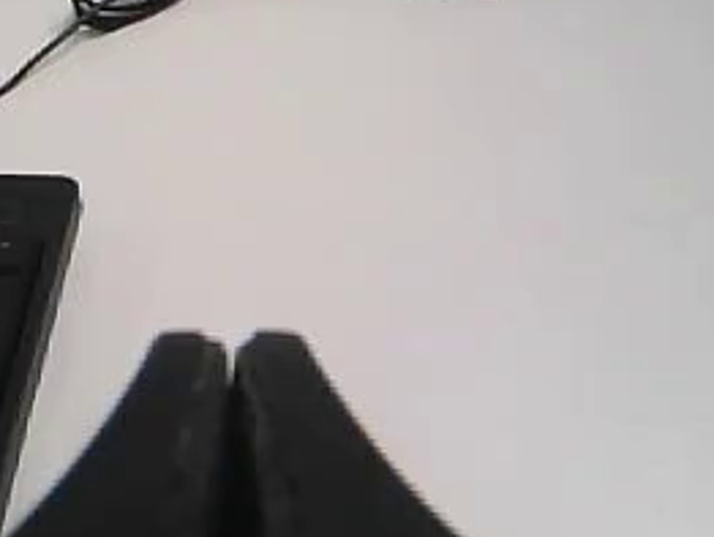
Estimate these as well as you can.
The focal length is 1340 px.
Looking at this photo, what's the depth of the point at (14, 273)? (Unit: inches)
around 14.4 inches
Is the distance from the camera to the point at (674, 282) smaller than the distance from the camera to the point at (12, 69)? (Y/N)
Y
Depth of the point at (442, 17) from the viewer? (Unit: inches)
around 21.2 inches
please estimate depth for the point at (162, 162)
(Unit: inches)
around 17.8 inches
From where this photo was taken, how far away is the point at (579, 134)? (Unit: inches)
around 18.8 inches
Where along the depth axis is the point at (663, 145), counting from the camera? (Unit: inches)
around 18.7 inches
